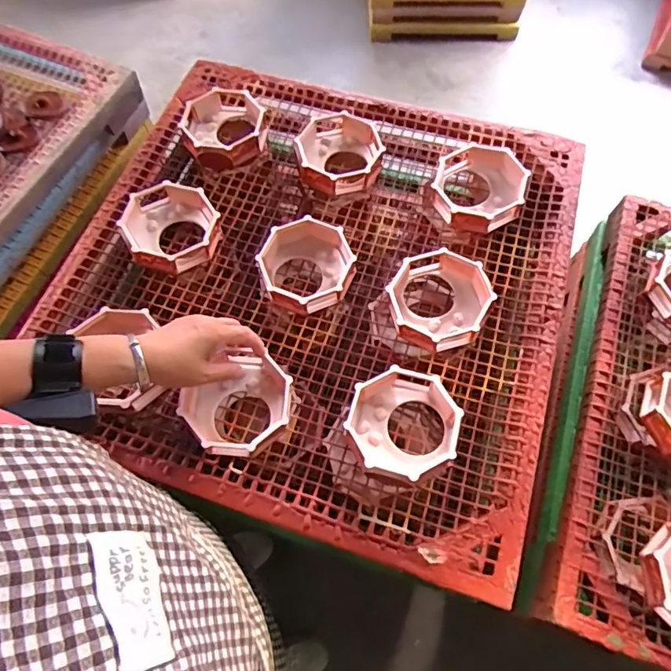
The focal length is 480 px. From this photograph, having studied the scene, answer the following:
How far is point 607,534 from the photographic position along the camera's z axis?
0.555m

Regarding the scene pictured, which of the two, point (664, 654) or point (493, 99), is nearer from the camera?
point (664, 654)

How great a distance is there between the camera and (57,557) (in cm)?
21.6

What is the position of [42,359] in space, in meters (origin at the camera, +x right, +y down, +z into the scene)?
(-0.251, 0.020, 0.412)

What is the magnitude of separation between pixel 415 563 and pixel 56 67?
3.235 ft

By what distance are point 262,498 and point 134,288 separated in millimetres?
324

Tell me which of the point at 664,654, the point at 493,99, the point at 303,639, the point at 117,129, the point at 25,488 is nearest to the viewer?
the point at 25,488

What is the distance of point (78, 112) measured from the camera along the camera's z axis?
77.2cm

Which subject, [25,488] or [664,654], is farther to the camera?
[664,654]

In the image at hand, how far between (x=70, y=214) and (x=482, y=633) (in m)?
1.290

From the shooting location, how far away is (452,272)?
60.9cm

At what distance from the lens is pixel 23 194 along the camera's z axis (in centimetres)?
70.7

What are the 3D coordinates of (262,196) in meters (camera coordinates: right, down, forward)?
(-0.108, -0.204, 0.710)

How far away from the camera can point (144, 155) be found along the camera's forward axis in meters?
0.731

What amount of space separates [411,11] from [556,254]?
5.680 feet

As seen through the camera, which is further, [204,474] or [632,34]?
[632,34]

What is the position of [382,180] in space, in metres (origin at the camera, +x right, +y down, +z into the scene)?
(0.071, -0.237, 0.736)

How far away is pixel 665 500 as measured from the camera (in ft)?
1.878

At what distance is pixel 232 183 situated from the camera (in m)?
0.707

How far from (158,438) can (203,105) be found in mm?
511

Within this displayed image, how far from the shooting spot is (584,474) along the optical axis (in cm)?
57.0

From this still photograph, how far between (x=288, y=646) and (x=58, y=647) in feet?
3.579

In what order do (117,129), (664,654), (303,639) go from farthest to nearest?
1. (303,639)
2. (117,129)
3. (664,654)
